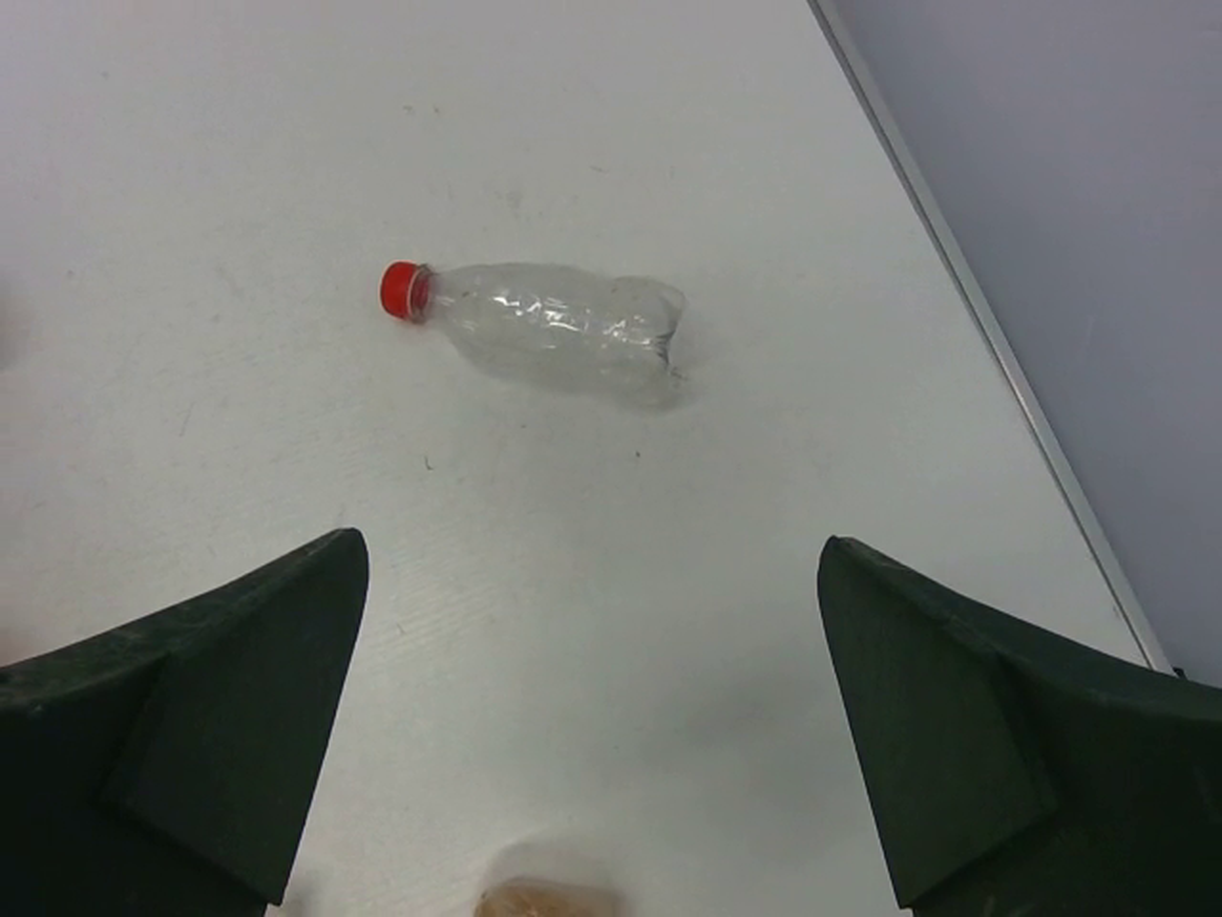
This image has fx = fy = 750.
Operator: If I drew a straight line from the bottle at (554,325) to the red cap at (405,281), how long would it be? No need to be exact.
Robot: ~9 centimetres.
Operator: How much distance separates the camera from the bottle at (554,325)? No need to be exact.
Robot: ~37 centimetres.
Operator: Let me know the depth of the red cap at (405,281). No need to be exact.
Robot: ~39 centimetres.
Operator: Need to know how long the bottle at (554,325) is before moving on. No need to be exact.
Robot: ~15 centimetres.
